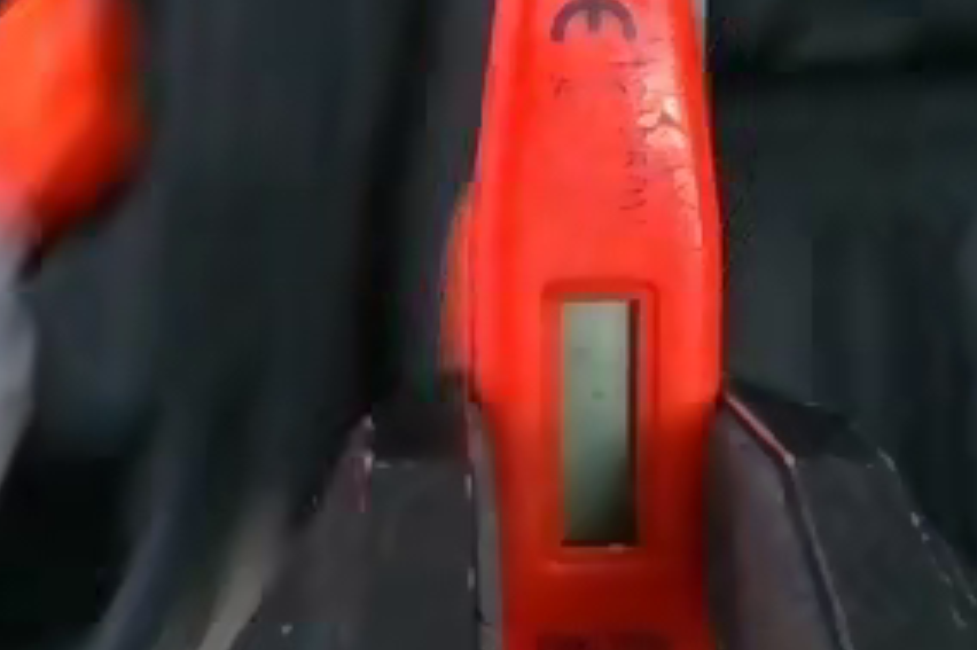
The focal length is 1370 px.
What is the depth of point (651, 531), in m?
0.09
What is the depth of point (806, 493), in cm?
7.8
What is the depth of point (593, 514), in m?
0.09
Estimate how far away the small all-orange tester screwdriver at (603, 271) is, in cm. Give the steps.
Physical size ≈ 1.7 cm
Opposite edges: (459, 271), (720, 271)
Size in pixels = 720 - 459 = 261 px
Depth = focal length × physical size / size in pixels = 1370 × 1.7 / 261 = 8.9 cm
